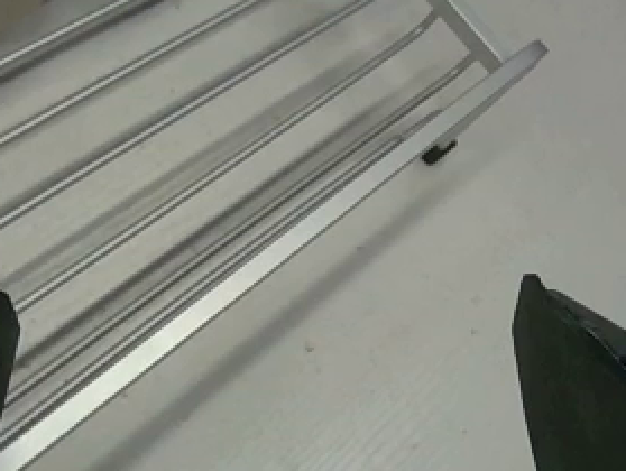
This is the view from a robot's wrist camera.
Along the camera's viewing axis, the point at (304, 21) is 0.406 metres out.
In camera coordinates, the point at (537, 158) has a depth of 0.431 metres.
The real-world distance between the point at (160, 225) and the point at (304, 21) is approximately 0.127 metres.
Of the point at (458, 113) and the point at (160, 225), the more remote from the camera is the point at (160, 225).
Comparing the point at (135, 469) and the point at (472, 326), the more distant object is the point at (472, 326).
